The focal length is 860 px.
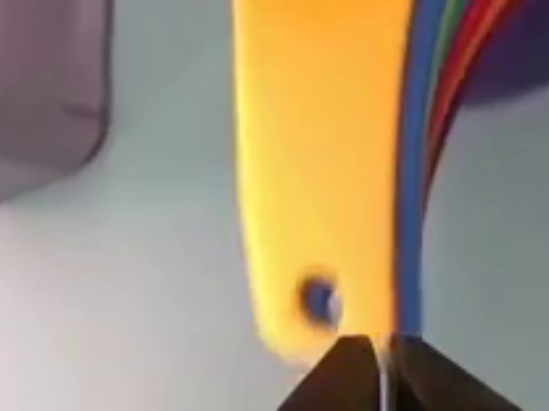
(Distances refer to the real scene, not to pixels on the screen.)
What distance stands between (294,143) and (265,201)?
0.042 feet

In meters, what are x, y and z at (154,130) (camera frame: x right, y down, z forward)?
(-0.048, -0.030, 0.346)

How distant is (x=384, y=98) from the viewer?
0.500 feet

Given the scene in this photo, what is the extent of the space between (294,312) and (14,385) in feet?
0.848

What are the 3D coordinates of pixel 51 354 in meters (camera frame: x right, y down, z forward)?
(-0.095, 0.064, 0.367)

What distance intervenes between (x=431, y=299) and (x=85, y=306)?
0.167 m

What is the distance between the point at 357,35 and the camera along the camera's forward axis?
157 millimetres

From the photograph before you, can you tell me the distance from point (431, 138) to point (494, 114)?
0.298ft

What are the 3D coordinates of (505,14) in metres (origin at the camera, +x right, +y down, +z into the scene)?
(0.045, -0.037, 0.167)

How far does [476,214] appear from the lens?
0.784 ft

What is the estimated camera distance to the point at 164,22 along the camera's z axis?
13.87 inches

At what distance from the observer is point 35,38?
13.66 inches

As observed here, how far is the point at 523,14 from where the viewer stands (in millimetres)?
176

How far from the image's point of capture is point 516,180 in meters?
0.232

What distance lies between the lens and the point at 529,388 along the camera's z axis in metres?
0.220

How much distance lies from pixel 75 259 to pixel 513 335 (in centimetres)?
20.6

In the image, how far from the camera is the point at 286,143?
0.164 meters
